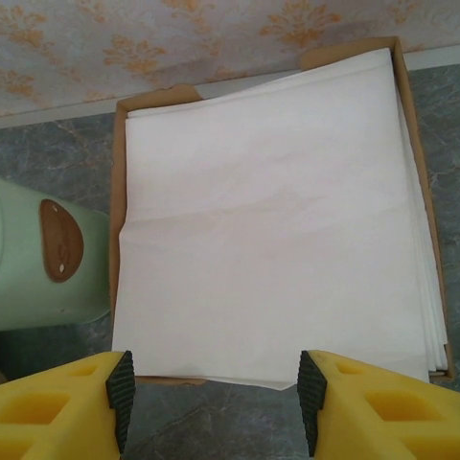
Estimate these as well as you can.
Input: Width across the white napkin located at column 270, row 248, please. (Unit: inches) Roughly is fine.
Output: Approx. 8 inches.
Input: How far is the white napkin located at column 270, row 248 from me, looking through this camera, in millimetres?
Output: Approx. 251 millimetres.
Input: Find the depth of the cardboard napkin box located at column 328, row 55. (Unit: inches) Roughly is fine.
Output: Approx. 10 inches.
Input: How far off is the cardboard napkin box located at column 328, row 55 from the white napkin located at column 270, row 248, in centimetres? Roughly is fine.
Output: Approx. 14 centimetres.
